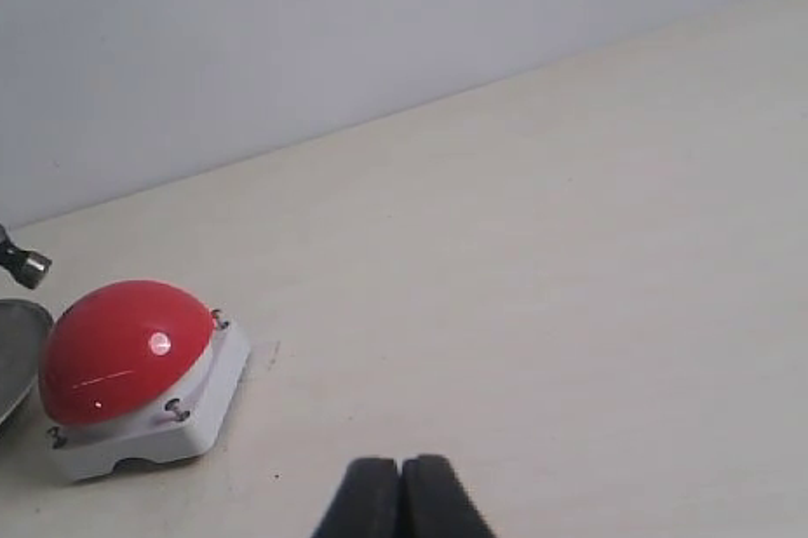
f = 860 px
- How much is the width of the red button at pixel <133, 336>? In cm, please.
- 8.9 centimeters wide.
